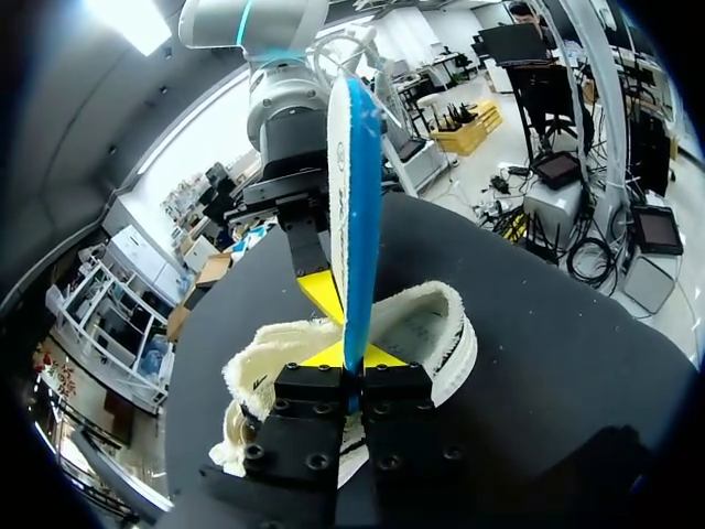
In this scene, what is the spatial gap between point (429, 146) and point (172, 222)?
4.897 m

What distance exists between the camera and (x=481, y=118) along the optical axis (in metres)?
1.759

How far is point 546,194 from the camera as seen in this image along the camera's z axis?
0.669m

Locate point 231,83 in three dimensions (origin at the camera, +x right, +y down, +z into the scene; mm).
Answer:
(-2325, -3312, 3002)

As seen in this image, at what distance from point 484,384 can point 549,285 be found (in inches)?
3.81

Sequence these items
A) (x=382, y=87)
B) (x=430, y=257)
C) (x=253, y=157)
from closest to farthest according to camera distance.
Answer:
(x=430, y=257) < (x=382, y=87) < (x=253, y=157)

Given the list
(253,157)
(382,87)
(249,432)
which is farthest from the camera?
(253,157)

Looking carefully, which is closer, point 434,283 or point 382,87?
point 434,283

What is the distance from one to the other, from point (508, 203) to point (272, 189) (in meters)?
1.458

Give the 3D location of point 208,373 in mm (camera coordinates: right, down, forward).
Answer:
(-260, 205, 318)

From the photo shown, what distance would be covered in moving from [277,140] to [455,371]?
20.8 cm

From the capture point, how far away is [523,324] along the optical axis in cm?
13.9

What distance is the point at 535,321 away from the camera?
0.134m

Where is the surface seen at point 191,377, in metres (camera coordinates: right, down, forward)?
(-0.336, 0.245, 0.343)

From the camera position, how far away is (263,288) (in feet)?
1.321

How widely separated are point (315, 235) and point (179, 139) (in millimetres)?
5084

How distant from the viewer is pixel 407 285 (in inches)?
9.18

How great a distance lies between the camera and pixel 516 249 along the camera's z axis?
7.25 inches

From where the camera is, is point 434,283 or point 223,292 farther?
point 223,292

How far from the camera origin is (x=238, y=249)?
1.324m

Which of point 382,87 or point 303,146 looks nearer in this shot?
point 303,146

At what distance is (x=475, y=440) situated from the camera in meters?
0.103

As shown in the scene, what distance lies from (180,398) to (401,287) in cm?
49.7
